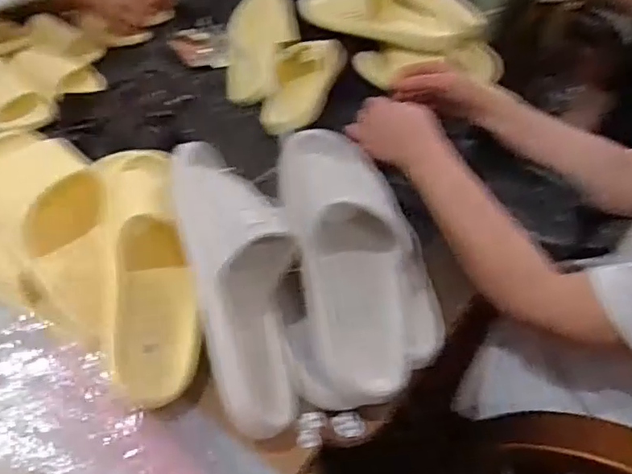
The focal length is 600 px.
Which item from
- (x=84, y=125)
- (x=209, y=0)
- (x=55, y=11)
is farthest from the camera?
(x=209, y=0)

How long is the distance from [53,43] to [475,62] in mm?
721

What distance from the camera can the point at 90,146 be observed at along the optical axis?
784 mm

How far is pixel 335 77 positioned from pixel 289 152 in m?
0.382

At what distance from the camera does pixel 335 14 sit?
3.300 ft

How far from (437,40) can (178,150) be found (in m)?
0.569

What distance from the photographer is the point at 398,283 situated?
1.953 ft

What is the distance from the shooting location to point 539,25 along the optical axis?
47.18 inches

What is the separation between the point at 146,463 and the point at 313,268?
0.743 feet

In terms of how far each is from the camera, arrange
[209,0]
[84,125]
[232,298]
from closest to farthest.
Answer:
[232,298] < [84,125] < [209,0]

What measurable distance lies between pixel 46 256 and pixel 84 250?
0.116 feet

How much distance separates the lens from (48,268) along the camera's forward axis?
514 mm

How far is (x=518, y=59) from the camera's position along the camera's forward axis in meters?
1.235

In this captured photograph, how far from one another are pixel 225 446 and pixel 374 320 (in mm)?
176

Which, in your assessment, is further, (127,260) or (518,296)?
(518,296)

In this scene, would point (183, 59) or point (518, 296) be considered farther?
point (183, 59)

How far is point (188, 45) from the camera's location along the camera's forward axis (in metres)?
1.054

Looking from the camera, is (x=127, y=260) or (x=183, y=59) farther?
(x=183, y=59)

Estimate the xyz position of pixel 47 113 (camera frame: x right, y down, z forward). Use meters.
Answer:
(-0.399, -0.184, 0.837)

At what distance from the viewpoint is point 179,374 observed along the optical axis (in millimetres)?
498

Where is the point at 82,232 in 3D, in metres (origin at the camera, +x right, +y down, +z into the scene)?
(-0.223, -0.005, 0.544)

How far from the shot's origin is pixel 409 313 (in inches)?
23.80

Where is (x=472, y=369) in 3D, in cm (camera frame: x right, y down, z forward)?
(20.2, 17.7, 84.1)
